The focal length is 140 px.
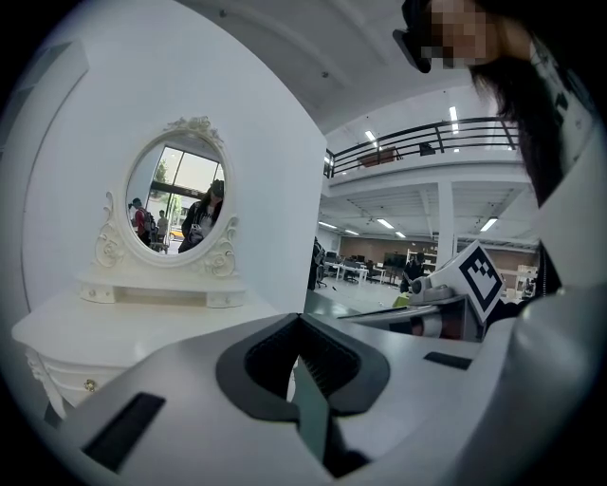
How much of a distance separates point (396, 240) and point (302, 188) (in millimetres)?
4837

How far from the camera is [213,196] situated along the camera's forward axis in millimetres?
535

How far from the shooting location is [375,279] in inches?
180.60

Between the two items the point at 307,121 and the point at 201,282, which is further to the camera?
the point at 307,121

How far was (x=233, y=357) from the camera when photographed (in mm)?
49

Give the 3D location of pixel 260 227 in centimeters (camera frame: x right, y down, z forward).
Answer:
(-19.9, -7.4, 66.5)

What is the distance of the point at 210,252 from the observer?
52.8 centimetres

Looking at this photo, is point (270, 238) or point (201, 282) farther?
point (270, 238)

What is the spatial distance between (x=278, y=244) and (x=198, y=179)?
47.4 cm

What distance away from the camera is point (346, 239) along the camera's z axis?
4.821 m

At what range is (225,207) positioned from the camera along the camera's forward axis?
1.834 ft

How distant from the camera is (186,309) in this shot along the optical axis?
1.388 feet

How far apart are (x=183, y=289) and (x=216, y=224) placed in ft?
0.943

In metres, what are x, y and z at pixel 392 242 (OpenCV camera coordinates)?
(3.071, -0.013, 4.414)

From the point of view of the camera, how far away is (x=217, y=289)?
1.570 ft

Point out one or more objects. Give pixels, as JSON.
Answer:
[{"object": "tabletop", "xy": [142, 323]}]

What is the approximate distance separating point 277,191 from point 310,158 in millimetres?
330

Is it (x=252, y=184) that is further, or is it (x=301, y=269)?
(x=301, y=269)
